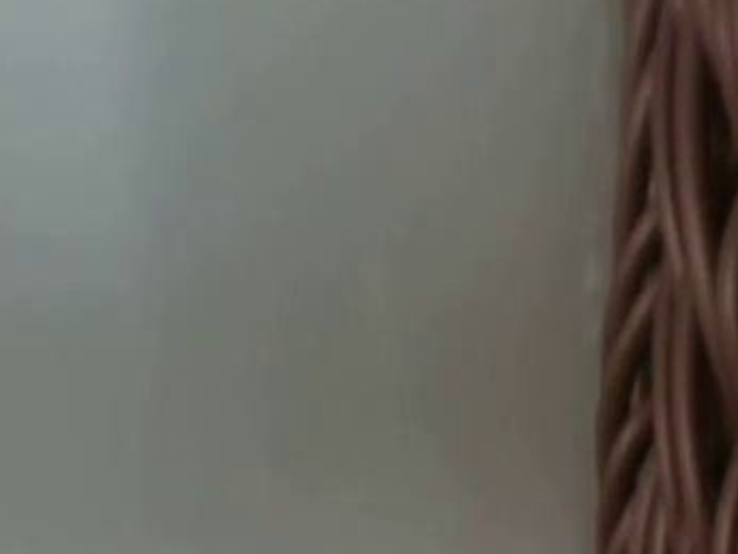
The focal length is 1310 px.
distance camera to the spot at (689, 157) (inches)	5.2
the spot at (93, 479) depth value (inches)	5.3
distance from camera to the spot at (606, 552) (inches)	6.0
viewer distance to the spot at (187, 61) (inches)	5.4
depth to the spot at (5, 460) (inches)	5.1
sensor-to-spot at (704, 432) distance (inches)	5.2
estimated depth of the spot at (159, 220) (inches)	5.3
